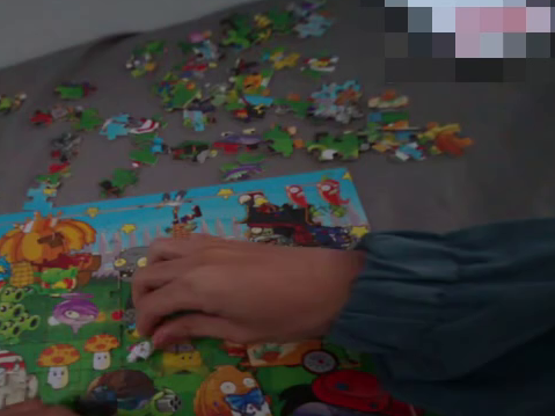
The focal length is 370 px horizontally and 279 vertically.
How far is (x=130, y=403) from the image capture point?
7.17 inches

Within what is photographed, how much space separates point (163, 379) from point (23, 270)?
159mm

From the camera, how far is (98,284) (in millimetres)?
241

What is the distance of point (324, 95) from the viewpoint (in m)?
0.370

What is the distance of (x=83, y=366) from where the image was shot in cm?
19.6

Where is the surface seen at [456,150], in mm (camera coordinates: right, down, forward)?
(118, -47, 336)

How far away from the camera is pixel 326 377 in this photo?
0.682 ft

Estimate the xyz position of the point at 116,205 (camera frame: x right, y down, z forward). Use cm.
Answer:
(-12.8, -0.8, 29.6)

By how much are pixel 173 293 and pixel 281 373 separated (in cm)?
10.2

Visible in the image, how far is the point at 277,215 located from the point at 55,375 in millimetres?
217

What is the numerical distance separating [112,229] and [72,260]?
4.6cm

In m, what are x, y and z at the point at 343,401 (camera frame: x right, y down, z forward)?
(0.041, 0.141, 0.198)

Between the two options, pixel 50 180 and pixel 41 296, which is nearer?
pixel 41 296

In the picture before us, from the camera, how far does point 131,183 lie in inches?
12.24

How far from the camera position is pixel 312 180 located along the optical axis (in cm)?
31.5

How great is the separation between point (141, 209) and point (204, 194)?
52mm

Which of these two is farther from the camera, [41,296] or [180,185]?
[180,185]

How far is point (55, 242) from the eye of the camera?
26.7 centimetres

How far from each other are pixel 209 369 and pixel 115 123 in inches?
11.81

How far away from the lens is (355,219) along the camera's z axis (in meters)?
0.290
